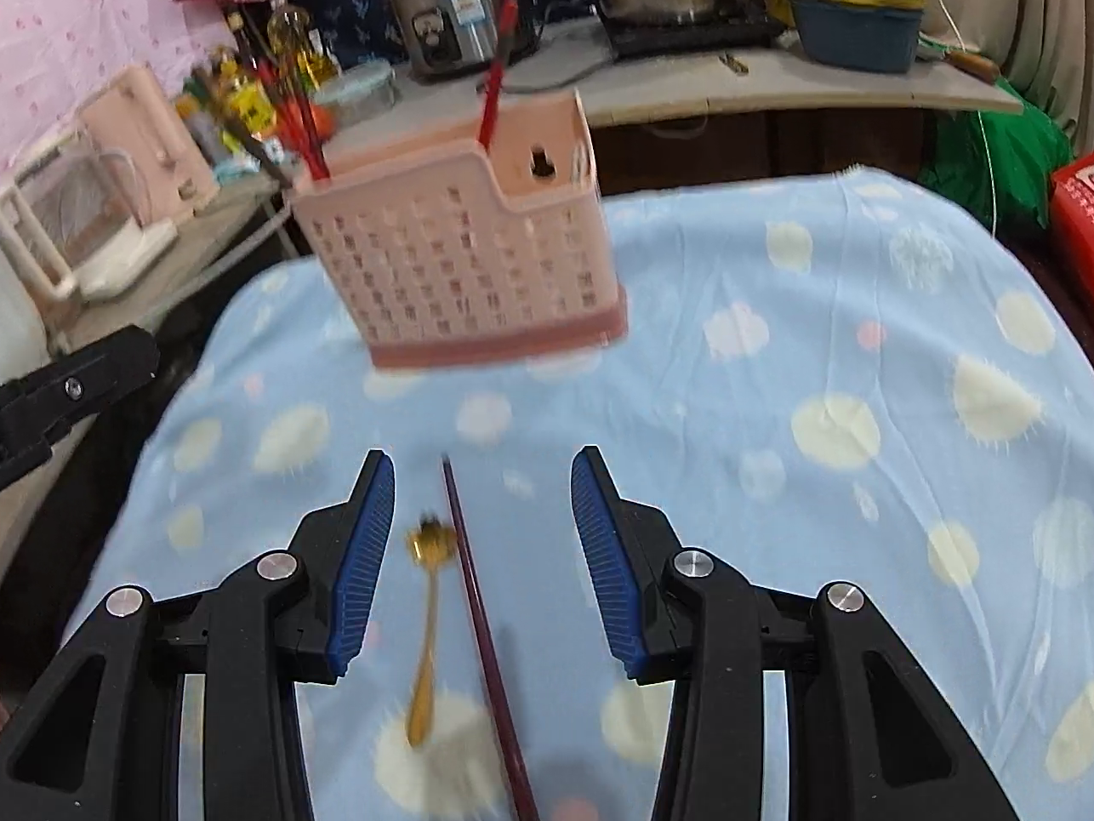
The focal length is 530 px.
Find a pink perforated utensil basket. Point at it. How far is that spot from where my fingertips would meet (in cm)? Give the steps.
Where the fingertips would meet: pixel (485, 481), depth ≈ 12.9 cm
Pink perforated utensil basket: pixel (456, 253), depth ≈ 30.0 cm
Ahead = object depth - fingertip depth = 30.0 - 12.9 = 17.1 cm
Right of the fingertips ≈ -1.5 cm
Down from the fingertips ≈ -8.4 cm
Total distance = √(ahead² + right² + down²) = √(17.1² + (-1.5)² + (-8.4)²) = 19.1 cm
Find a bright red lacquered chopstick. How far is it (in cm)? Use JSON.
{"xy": [508, 22], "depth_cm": 26.3}
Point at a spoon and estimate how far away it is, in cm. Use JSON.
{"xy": [432, 544], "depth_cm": 25.7}
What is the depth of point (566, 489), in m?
0.259
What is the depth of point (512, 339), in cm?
33.4
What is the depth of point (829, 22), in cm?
47.6
